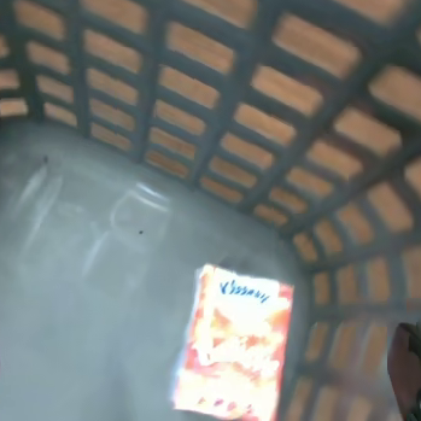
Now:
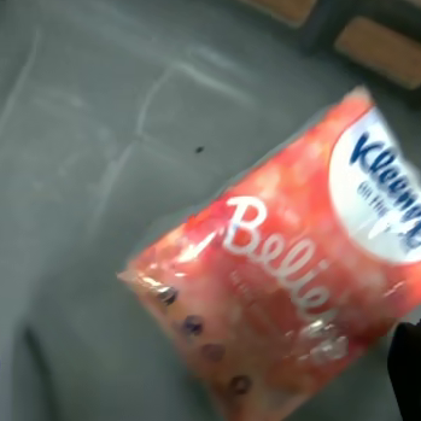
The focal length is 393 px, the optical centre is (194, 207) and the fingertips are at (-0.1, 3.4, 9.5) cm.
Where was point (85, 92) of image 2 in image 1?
[84, 204]
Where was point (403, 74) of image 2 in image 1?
[230, 198]
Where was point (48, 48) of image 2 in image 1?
[66, 184]
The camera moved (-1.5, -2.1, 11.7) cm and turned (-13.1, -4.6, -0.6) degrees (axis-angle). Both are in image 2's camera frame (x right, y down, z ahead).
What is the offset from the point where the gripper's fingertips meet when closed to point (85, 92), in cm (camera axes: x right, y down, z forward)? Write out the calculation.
In image 1: (84, 204)
Lens distortion: small
Corrected for the turn = (84, 204) rotated by (13.1, 4.6, 0.6) degrees = (115, 112)
Disparity in x = 115 - 85 = 30 px
Pixels from centre = 115 - 194 = -79 px
Depth = (focal length * move right - pixels from centre * move ahead) / disparity = (393 * (-1.5) - (-79) * 11.7) / 30 = (-589.5 - (-924.3)) / 30 = 334.8 / 30 = 11.2 cm
Right of the camera = (x - centre x) * depth / focal length = (85 - 194) * 11.2 / 393 = -3.1 cm
Down from the camera = (y - centre y) * depth / focal length = (92 - 207) * 11.2 / 393 = -3.3 cm
Offset = (right, down, depth) - fingertips = (-3.1, -3.3, 11.2) - (-0.1, 3.4, 9.5) = (-3.0, -6.7, 1.7) cm
Between the fingers? no
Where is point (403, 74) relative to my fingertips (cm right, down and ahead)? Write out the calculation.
In image 1: (230, 198)
Lens distortion: small
Corrected for the turn = (230, 198) rotated by (13.1, 4.6, 0.6) degrees = (265, 106)
Disparity in x = 265 - 403 = -138 px
Pixels from centre = 265 - 194 = 71 px
Depth = (focal length * move right - pixels from centre * move ahead) / disparity = (393 * (-1.5) - 71 * 11.7) / (-138) = (-589.5 - 830.7) / (-138) = -1420.2 / (-138) = 10.3 cm
Right of the camera = (x - centre x) * depth / focal length = (403 - 194) * 10.3 / 393 = 5.5 cm
Down from the camera = (y - centre y) * depth / focal length = (74 - 207) * 10.3 / 393 = -3.5 cm
Offset = (right, down, depth) - fingertips = (5.5, -3.5, 10.3) - (-0.1, 3.4, 9.5) = (5.6, -6.9, 0.8) cm
Between the fingers? no
